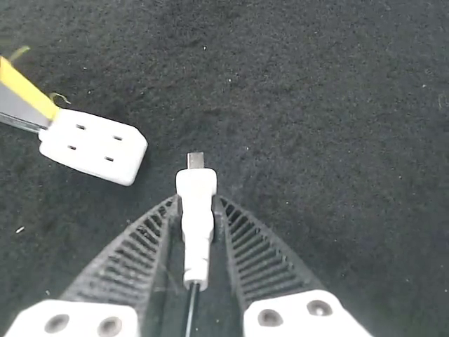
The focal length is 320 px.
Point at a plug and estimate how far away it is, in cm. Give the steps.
Location: (197, 214)
Opposite edges: (196, 152), (196, 286)
Span in pixels = 286 - 152 = 134 px
True span ≈ 5.3 cm
Depth = focal length × true span / span in pixels = 320 × 5.3 / 134 = 12.7 cm
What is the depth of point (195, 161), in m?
0.134
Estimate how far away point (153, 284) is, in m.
0.085
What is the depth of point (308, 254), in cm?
17.3
